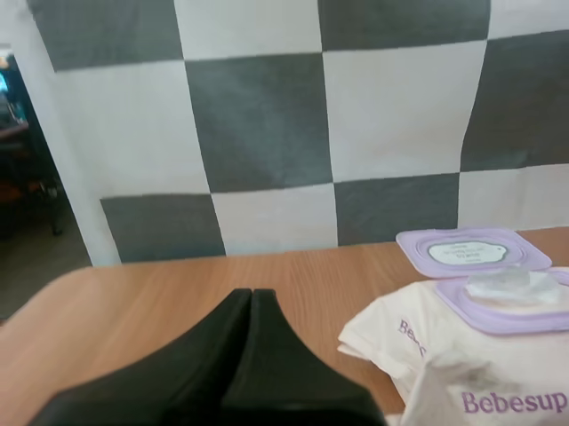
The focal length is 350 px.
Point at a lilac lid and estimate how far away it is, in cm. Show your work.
Location: (441, 253)
Opposite edges: (406, 254), (537, 248)
Size in pixels = √((537 - 406)² + (254 - 248)²) = 131 px
Real size ≈ 10.3 cm
Distance from the camera = focal length × real size / size in pixels = 350 × 10.3 / 131 = 27.5 cm
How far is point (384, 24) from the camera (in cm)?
33.0
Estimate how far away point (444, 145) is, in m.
0.403
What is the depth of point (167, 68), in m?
0.374
